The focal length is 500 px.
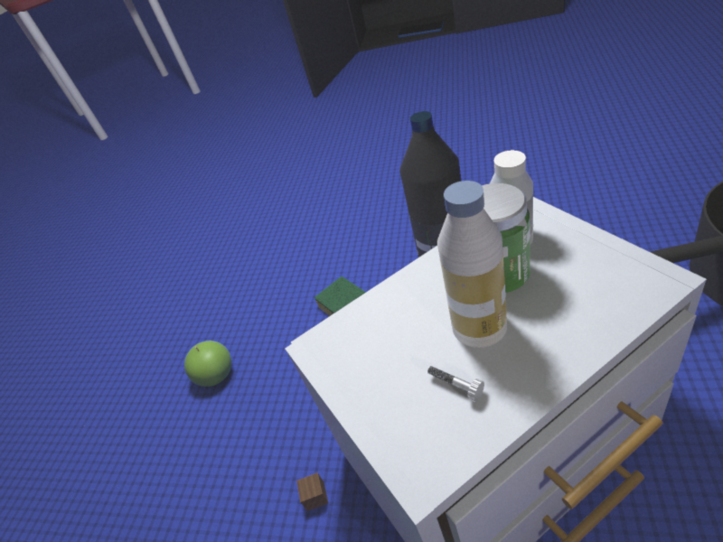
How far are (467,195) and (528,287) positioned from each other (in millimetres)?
176

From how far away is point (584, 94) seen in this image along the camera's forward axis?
4.014 feet

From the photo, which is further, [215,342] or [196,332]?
[196,332]

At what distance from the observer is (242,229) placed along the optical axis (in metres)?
1.149

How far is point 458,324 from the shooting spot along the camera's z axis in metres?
0.459

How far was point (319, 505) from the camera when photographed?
2.103 ft

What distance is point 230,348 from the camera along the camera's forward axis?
0.885 metres

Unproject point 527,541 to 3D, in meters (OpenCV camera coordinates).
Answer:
(0.174, 0.284, 0.521)

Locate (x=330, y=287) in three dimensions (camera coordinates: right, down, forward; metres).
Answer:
(-0.056, 0.030, 0.896)

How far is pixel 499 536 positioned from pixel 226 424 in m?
0.454

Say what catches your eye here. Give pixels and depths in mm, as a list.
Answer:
- block (312, 491): 629 mm
- bottle (473, 267): 398 mm
- bolt (460, 383): 431 mm

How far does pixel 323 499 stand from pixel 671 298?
1.523ft

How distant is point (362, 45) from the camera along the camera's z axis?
5.961 ft

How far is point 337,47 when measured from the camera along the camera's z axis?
166.9cm

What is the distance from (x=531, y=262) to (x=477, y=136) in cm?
74.5

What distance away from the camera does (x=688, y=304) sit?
475 mm

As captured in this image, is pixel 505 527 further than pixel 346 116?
No
